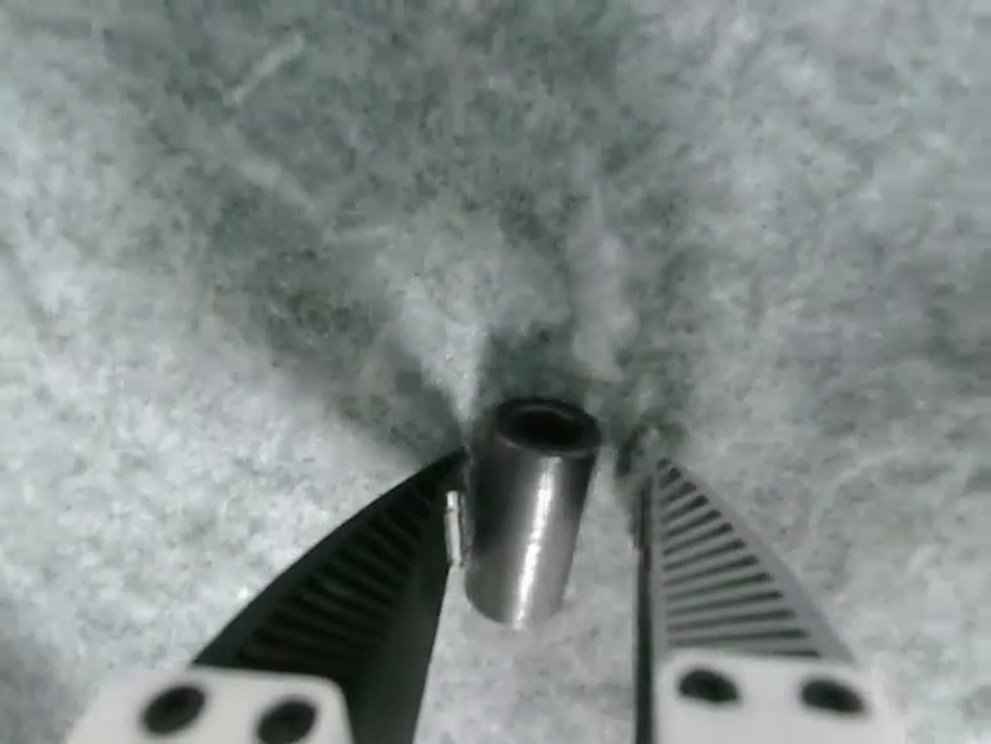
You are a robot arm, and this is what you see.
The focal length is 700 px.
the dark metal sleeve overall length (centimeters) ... 3.9
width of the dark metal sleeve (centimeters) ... 2.0
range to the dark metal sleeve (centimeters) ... 10.9
